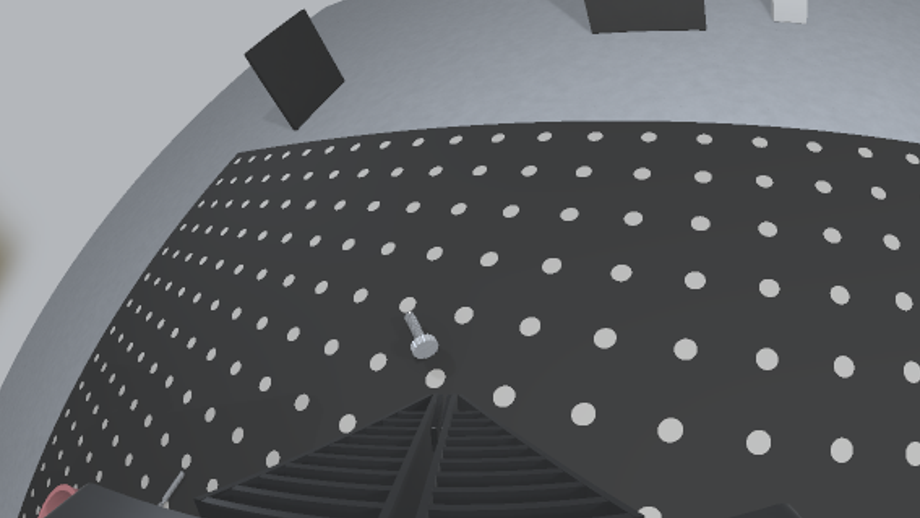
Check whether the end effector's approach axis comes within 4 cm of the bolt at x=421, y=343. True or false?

True.

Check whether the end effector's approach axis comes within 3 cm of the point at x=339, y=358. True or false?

False.

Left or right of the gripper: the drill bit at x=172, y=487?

left

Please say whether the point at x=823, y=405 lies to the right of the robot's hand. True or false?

True.

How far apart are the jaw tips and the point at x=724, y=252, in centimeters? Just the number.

16.7

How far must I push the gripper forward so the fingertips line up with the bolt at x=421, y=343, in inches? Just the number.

3.5

